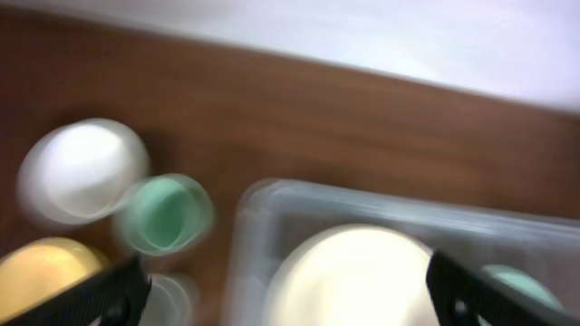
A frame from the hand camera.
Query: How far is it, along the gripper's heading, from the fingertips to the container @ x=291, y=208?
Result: 10.0 inches.
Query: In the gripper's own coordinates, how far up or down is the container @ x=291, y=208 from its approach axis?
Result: Down: 6.1 inches.
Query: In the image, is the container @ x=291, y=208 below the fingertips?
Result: No.
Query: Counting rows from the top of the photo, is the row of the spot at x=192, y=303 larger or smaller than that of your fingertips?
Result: Larger.
